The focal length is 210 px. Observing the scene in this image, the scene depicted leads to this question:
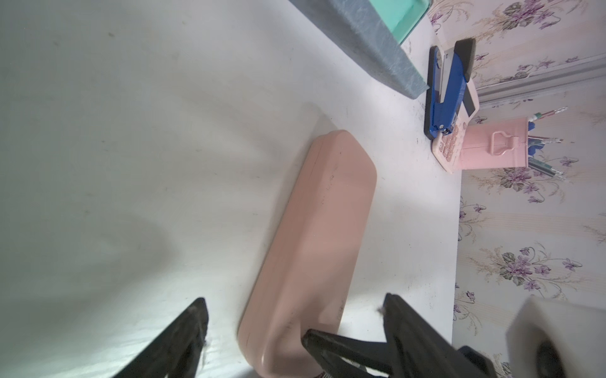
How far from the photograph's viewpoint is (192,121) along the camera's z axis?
11.8cm

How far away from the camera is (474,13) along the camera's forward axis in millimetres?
399

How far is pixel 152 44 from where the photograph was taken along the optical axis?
0.11 metres

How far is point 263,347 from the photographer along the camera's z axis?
0.12 metres

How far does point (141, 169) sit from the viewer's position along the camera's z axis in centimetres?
10.3

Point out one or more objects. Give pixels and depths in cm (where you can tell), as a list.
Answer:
- white table [131, 147]: 10.1 cm
- pink glasses case [314, 229]

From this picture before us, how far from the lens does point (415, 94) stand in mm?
199

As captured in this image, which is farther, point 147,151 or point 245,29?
point 245,29

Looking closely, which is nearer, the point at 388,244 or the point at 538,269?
the point at 388,244

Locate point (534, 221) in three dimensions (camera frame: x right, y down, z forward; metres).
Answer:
(0.554, 0.078, 0.500)

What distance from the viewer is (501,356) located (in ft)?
1.64

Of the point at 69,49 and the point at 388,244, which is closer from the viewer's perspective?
the point at 69,49

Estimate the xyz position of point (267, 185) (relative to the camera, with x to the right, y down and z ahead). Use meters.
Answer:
(-0.023, -0.001, 0.152)

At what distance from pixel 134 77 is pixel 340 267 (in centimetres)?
16.7

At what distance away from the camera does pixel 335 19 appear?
13.9cm

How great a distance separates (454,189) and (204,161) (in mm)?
542

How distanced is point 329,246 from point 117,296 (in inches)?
4.74

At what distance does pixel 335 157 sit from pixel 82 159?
0.14m
